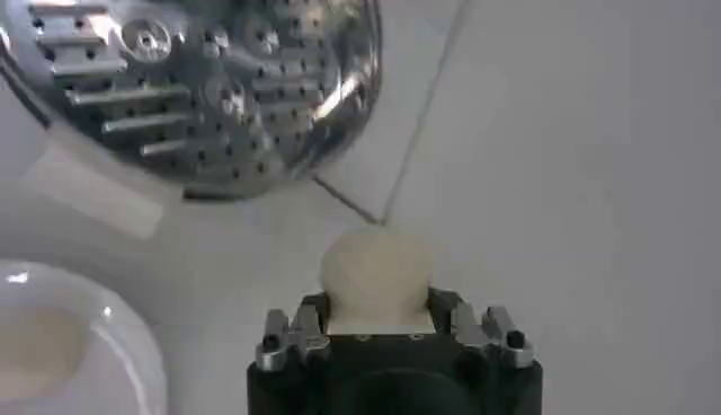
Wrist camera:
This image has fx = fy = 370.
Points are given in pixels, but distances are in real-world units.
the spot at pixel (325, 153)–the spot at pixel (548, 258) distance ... 60.4 centimeters
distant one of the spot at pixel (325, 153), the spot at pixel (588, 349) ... The spot at pixel (588, 349)
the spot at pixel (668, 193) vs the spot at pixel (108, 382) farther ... The spot at pixel (668, 193)
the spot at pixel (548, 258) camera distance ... 75.6 centimeters
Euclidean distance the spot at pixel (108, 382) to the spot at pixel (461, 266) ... 49.5 centimeters
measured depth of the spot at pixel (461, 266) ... 61.9 centimeters
